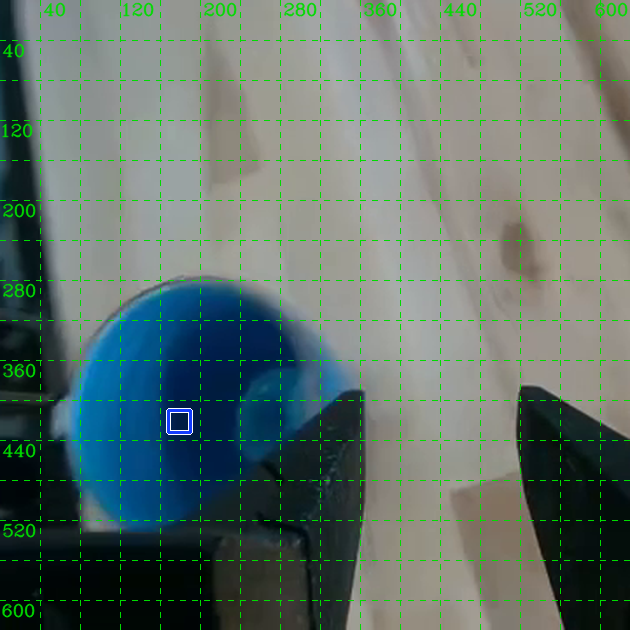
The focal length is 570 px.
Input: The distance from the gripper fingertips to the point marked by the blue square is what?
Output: Something like 16.0 cm.
